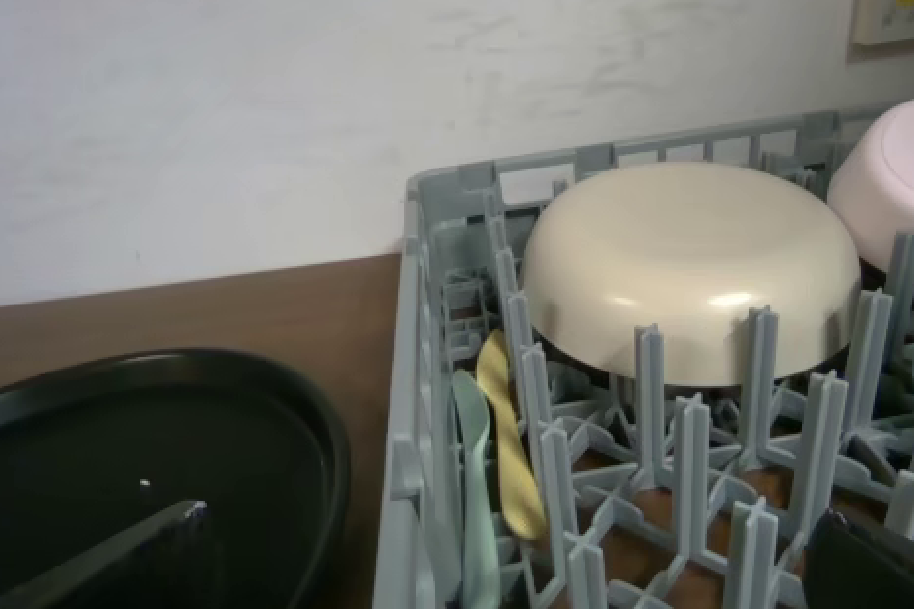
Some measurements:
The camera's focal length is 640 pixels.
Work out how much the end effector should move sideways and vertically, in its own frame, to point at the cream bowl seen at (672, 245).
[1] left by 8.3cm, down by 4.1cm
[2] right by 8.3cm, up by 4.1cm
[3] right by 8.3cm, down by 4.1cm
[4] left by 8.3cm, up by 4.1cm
[3] right by 8.3cm, down by 4.1cm
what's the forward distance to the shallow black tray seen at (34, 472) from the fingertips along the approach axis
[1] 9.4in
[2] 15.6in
[1] 9.4in
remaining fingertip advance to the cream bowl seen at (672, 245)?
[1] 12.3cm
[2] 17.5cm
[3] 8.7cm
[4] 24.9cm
[4] 24.9cm
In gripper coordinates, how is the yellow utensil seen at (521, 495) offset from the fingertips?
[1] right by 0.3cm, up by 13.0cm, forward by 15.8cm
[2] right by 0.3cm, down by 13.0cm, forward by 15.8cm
[2] right by 0.3cm, down by 13.0cm, forward by 15.8cm
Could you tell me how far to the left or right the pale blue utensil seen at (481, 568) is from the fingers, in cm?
Left by 1.3cm
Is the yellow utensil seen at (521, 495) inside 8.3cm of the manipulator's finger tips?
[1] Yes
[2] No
[2] No
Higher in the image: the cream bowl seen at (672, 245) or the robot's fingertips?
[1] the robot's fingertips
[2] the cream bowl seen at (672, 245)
[2] the cream bowl seen at (672, 245)
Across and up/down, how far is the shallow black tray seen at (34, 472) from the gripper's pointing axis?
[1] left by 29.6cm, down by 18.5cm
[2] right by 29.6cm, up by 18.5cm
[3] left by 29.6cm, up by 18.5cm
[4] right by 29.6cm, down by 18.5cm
[1] left by 29.6cm, down by 18.5cm
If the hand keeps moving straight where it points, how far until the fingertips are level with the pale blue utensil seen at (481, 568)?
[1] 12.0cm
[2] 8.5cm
[1] 12.0cm
